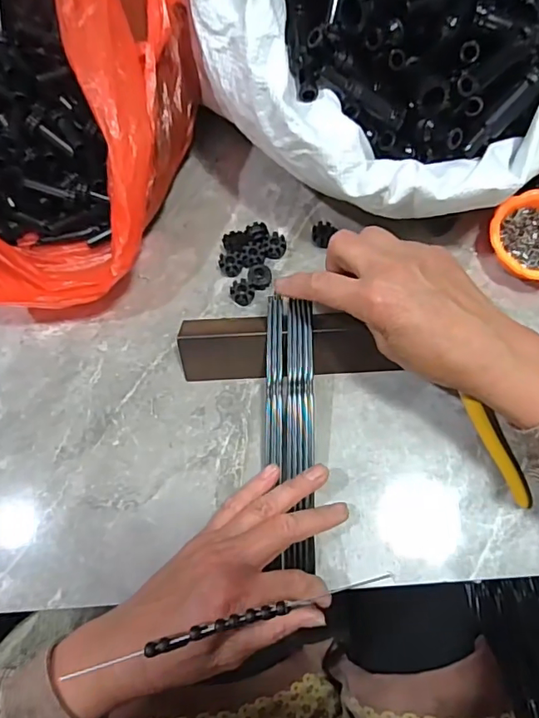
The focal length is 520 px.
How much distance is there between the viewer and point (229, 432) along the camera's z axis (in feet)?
1.280

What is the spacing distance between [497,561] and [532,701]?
0.805 meters

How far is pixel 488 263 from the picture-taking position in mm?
426

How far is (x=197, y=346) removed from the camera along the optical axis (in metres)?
0.399

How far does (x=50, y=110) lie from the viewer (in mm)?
428

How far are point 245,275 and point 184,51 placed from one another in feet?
0.583

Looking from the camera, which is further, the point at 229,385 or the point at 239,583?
the point at 229,385

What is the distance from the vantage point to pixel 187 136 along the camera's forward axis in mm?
450

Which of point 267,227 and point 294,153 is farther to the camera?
point 267,227

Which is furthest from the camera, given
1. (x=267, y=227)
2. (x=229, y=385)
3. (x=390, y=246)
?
(x=267, y=227)

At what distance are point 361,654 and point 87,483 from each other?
34.5cm

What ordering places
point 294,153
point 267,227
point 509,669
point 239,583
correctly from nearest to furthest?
point 239,583
point 294,153
point 267,227
point 509,669

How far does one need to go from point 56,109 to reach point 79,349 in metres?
0.187

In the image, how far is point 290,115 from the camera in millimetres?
342

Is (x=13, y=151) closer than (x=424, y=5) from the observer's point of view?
No

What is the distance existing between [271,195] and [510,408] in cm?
27.5

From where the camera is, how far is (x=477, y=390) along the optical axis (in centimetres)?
30.3

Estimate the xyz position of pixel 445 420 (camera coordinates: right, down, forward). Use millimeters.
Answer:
(135, 48, 381)

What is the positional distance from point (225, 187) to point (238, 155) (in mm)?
37

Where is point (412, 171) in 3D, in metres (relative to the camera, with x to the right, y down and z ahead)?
(0.099, -0.126, 0.351)

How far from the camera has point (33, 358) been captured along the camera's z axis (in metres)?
0.422

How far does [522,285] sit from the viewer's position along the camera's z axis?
418 millimetres

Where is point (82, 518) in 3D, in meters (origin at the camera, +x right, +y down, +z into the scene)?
(-0.131, 0.116, 0.377)
